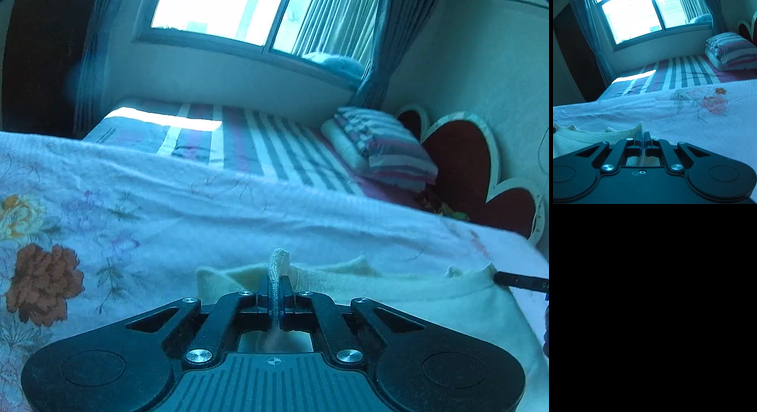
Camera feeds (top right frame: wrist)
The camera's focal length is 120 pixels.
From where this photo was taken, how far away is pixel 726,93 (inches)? around 9.2in
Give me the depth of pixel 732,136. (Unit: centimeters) around 15.0cm
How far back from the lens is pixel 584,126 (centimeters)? around 27.7cm
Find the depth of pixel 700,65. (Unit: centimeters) around 121.2cm
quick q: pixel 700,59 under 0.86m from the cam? nope
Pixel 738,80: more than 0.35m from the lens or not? yep
